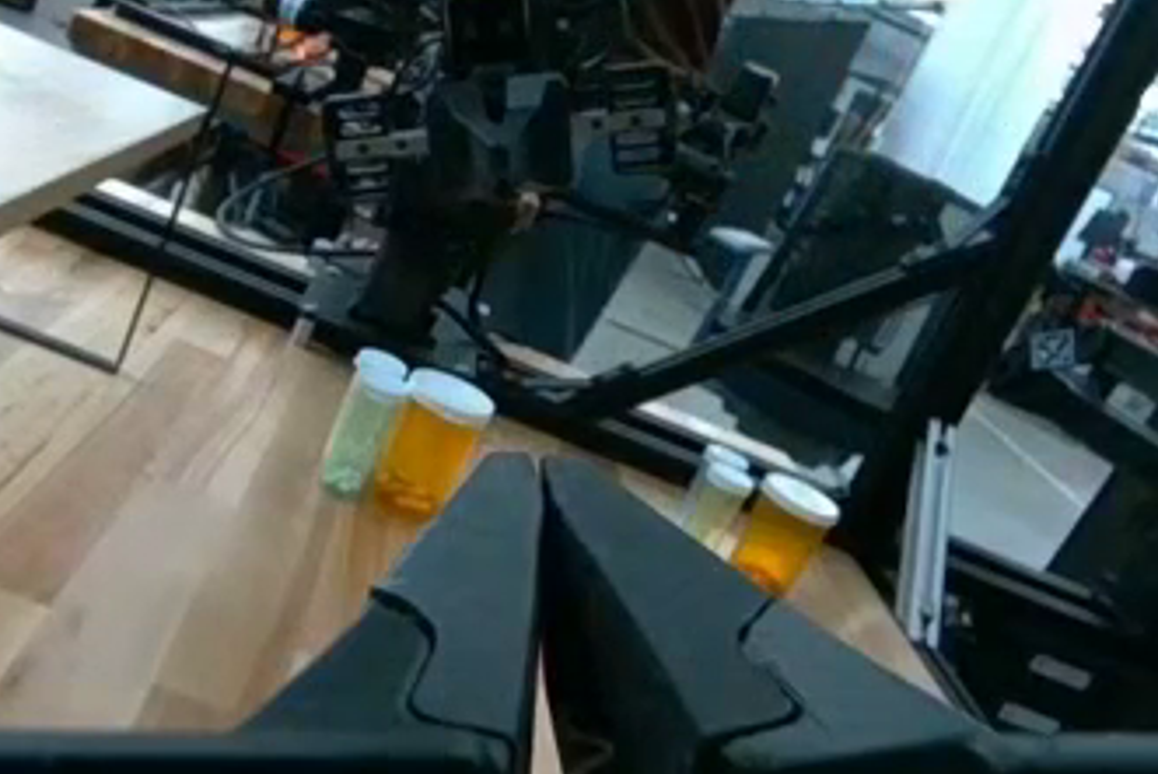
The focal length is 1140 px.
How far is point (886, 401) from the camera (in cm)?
79.2
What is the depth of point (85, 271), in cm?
70.8
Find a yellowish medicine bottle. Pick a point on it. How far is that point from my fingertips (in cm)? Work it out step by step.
Where the fingertips would meet: at (556, 512), depth ≈ 11.0 cm
Yellowish medicine bottle: at (449, 408), depth ≈ 55.3 cm
Ahead = object depth - fingertip depth = 55.3 - 11.0 = 44.3 cm
Right of the fingertips ≈ -1.1 cm
Down from the fingertips ≈ 2.7 cm
Distance = sqrt(ahead^2 + right^2 + down^2) = sqrt(44.3^2 + (-1.1)^2 + 2.7^2) = 44.4 cm
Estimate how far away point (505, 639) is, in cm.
6.8
